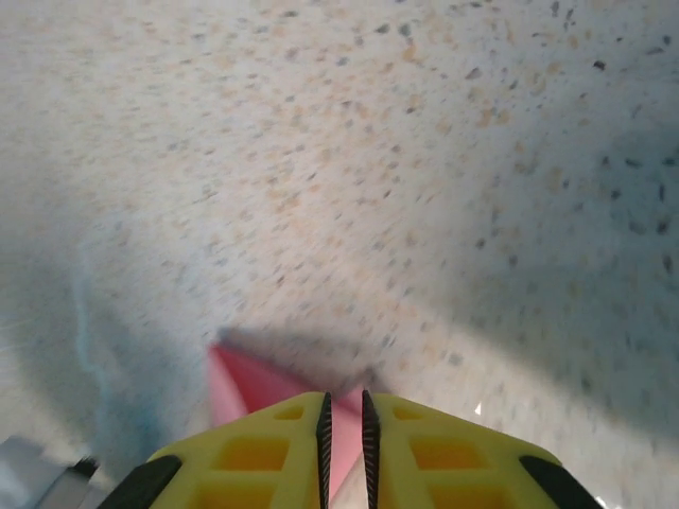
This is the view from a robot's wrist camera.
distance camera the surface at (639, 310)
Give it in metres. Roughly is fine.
0.09m
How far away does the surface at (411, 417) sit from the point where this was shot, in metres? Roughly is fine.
0.08m
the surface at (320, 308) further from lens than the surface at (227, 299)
No
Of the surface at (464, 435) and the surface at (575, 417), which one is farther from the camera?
The surface at (575, 417)
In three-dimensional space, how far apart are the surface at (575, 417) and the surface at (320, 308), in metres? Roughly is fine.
0.08m
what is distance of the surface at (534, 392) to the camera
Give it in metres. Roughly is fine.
0.10m
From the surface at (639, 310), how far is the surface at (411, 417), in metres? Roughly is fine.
0.05m
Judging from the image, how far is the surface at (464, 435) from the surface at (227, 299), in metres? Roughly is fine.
0.12m
